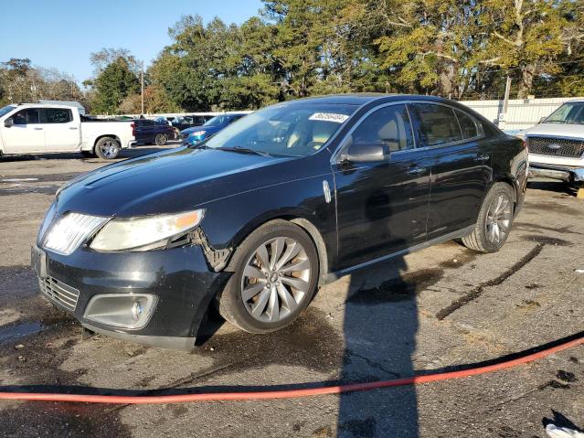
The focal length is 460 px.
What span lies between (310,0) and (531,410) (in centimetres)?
4282

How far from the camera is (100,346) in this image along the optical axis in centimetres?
308

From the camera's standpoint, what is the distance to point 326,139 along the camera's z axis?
358cm

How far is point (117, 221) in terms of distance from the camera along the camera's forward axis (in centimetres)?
270

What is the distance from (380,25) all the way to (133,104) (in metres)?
40.4

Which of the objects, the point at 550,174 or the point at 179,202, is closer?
the point at 179,202

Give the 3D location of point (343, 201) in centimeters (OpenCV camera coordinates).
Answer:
(38, -13, 345)

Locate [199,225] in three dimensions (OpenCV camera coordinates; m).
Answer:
(-0.55, 0.04, 2.75)

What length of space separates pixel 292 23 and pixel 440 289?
4200cm

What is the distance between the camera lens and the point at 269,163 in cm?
328

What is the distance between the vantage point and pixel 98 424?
2.28m

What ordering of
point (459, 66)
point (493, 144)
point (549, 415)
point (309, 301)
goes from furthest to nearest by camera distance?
point (459, 66) → point (493, 144) → point (309, 301) → point (549, 415)

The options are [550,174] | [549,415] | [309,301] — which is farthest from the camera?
[550,174]

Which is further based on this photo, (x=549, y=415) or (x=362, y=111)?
(x=362, y=111)

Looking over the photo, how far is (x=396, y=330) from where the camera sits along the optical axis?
330 centimetres

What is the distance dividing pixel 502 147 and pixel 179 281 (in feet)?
12.7

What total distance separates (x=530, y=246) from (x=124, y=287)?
4523 mm

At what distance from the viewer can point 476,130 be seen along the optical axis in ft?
15.8

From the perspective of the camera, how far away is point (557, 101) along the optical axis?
2165 cm

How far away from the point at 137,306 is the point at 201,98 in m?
52.2

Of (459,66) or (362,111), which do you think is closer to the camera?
(362,111)

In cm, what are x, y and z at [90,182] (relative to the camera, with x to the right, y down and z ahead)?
(-142, -26, 327)

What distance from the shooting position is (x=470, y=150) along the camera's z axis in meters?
4.56
